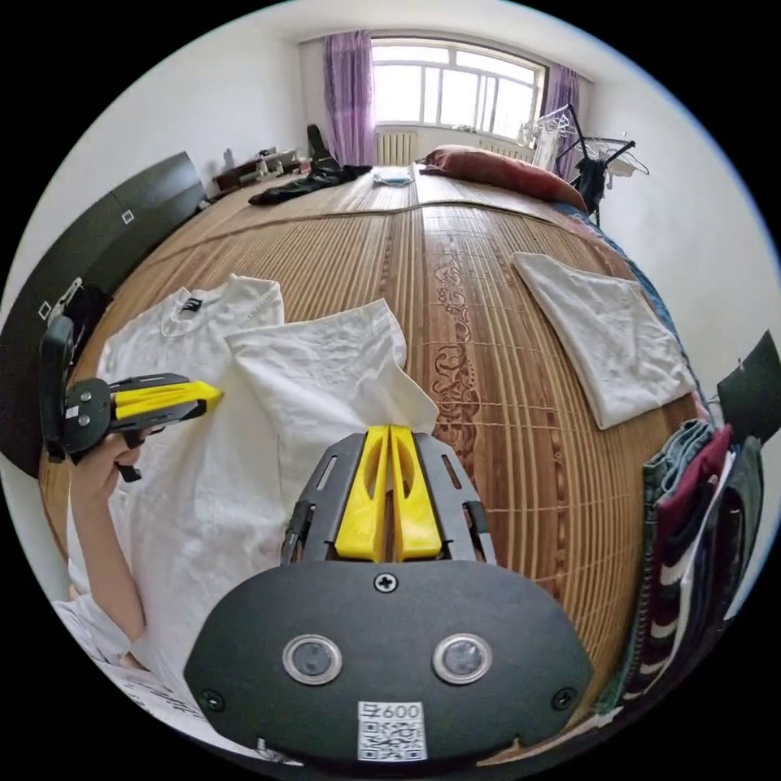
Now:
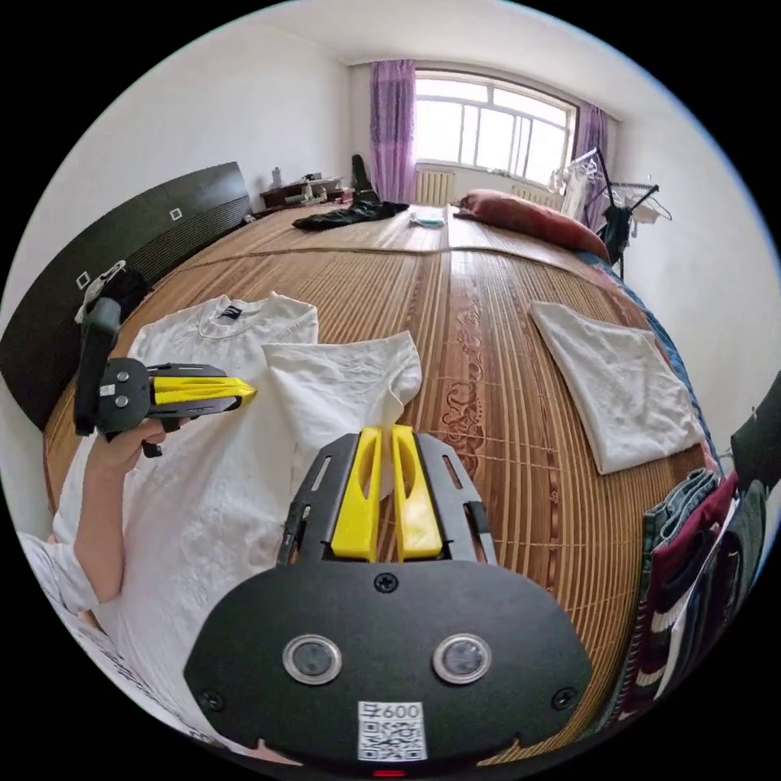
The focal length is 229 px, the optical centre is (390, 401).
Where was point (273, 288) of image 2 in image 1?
[233, 270]
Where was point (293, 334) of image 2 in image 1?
[255, 318]
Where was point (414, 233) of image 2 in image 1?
[380, 192]
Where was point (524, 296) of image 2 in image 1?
[505, 248]
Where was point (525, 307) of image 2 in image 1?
[508, 258]
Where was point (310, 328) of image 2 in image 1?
[274, 307]
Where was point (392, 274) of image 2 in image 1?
[360, 237]
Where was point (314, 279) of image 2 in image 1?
[276, 253]
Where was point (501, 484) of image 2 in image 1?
[503, 451]
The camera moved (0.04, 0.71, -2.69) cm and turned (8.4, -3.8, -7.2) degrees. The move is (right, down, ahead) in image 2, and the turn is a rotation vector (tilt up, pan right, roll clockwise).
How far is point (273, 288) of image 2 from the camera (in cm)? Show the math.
Match in image 1: (233, 270)
Lens distortion: too large to triangulate
Depth: about 51.3 cm
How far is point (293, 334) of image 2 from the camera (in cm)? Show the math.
Match in image 1: (255, 318)
Lens distortion: too large to triangulate
Depth: about 39.1 cm
